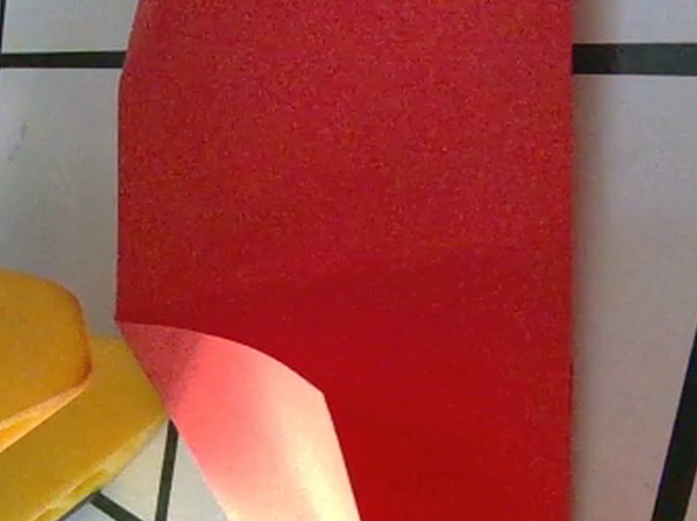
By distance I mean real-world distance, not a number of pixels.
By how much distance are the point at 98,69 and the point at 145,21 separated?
0.022 metres

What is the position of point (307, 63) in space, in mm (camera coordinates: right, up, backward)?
(-7, 33, -142)

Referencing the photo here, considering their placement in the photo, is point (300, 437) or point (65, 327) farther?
point (300, 437)

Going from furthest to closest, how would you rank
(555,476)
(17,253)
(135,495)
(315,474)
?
(17,253), (135,495), (315,474), (555,476)

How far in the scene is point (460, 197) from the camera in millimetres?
120

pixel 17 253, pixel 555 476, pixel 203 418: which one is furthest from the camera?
pixel 17 253

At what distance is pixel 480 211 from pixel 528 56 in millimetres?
22

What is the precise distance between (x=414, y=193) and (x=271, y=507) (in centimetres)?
6.2

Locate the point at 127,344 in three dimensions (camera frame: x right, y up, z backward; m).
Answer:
(-0.046, -0.017, -0.168)

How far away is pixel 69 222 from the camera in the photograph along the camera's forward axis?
199 mm

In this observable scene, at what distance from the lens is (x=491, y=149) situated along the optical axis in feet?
0.383

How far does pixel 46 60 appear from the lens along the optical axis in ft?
0.688

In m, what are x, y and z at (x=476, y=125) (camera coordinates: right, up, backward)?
(0.018, 0.019, -0.119)

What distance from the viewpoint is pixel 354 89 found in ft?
0.441

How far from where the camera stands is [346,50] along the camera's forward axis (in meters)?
0.136

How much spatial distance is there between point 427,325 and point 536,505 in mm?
30

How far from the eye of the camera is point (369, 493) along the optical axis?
12.6cm

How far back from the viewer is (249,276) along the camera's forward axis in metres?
0.148

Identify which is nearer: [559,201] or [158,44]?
[559,201]

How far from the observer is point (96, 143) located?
0.192 m

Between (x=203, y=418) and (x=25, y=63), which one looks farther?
(x=25, y=63)

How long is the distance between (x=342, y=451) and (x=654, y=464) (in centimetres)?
4.9

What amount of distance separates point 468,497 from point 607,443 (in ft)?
0.070
